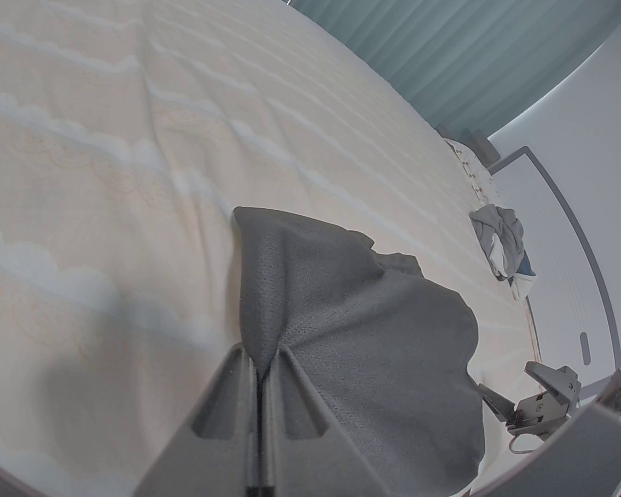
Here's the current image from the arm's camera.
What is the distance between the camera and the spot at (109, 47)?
I'd say 4.1 inches.
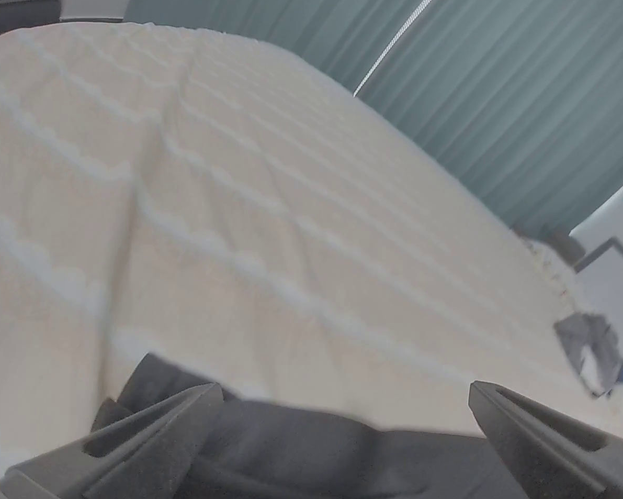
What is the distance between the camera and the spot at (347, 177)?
I'd say 14.2 inches.
